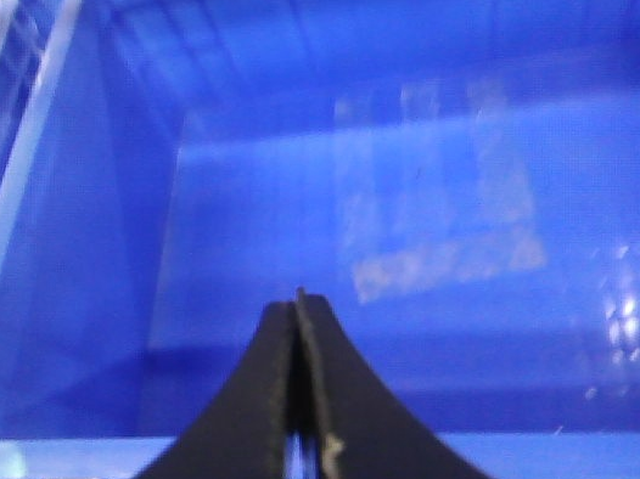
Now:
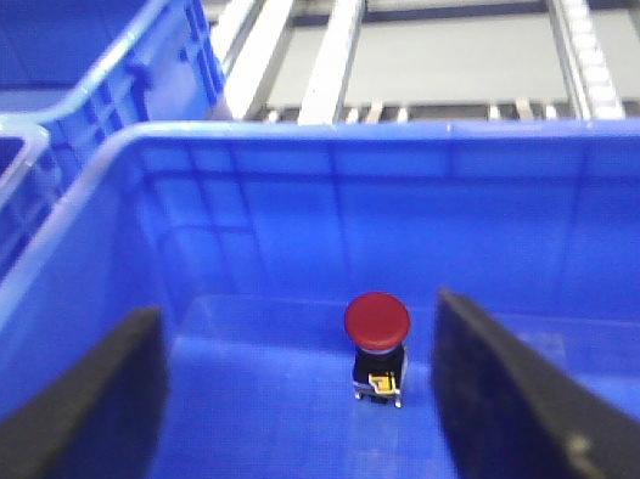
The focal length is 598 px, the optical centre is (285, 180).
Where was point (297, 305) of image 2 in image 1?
[275, 105]
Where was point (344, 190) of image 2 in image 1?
out of view
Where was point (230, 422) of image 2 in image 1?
[238, 205]
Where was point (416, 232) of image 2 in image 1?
[364, 17]
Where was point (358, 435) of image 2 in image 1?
[342, 194]
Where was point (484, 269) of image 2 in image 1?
[428, 37]
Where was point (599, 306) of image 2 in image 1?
[529, 50]
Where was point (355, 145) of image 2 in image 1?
out of view
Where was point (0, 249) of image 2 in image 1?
[9, 101]
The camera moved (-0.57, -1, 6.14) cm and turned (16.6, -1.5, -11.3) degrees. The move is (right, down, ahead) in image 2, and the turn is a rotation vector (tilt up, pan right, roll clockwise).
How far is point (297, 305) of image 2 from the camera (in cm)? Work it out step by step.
Same point in image 1: (275, 105)
Lens distortion: small
Corrected for the turn = (275, 105) rotated by (-16.6, 1.5, 11.3) degrees = (288, 279)
Disparity in y = 279 - 305 = -26 px
Pixels from centre = 279 - 180 = 99 px
Depth = (focal length * move down - pixels from centre * move ahead) / disparity = (598 * (-1) - 99 * 6.14) / (-26) = (-598 - 607.86) / (-26) = -1205.86 / (-26) = 46.4 cm
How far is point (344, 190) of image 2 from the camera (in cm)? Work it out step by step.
Same point in image 1: out of view, so can't triangulate
Depth by eye ≈ 37.8 cm
